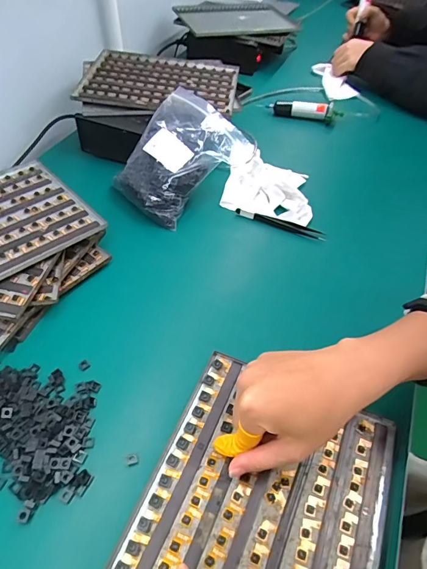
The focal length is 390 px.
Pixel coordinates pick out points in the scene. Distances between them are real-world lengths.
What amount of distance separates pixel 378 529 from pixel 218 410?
15.4 cm

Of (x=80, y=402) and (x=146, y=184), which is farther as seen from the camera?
(x=146, y=184)

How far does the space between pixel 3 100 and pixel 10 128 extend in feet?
0.23

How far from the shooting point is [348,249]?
1.01m

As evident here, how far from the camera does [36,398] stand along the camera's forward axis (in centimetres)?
35.4

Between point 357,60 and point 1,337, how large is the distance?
2.731 feet

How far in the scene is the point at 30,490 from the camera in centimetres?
30.4

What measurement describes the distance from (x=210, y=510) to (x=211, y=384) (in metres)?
0.11

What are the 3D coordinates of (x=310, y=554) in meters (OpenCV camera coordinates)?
(0.072, 0.201, 0.288)

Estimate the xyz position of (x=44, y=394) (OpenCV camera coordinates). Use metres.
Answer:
(-0.157, 0.102, 0.358)

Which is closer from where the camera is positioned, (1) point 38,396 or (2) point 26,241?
(1) point 38,396

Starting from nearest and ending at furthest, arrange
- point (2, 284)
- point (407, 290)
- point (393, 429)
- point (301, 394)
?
point (301, 394) < point (393, 429) < point (2, 284) < point (407, 290)

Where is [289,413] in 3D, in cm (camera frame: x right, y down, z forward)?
(5.4, 9.2, 27.5)

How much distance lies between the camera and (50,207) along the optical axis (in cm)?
48.0

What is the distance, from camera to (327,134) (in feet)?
2.46

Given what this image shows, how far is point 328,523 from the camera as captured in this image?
0.30 m

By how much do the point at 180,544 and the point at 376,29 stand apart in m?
1.22

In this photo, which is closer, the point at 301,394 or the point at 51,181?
the point at 301,394

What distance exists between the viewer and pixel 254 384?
28.5 cm

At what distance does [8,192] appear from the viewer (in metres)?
0.50

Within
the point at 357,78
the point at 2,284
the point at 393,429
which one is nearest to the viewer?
the point at 393,429

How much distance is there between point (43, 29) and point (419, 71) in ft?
2.55

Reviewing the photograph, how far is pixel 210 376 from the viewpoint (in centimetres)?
37.8
